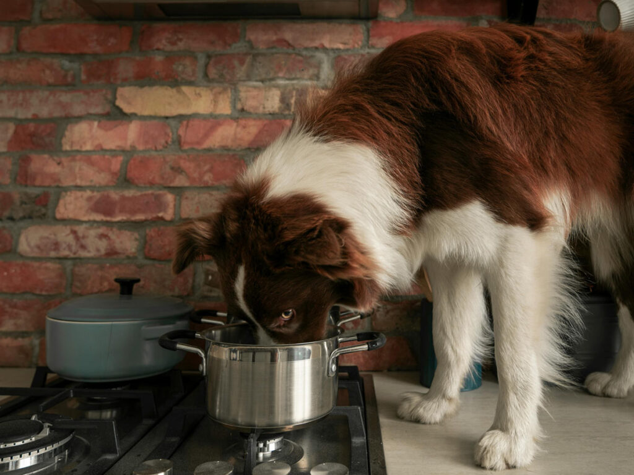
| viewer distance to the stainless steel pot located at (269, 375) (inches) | 37.1 |
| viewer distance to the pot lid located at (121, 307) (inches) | 45.3 |
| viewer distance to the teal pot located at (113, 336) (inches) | 43.6 |
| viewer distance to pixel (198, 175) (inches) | 54.0 |
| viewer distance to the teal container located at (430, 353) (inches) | 49.8 |
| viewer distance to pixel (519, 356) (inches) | 39.9 |
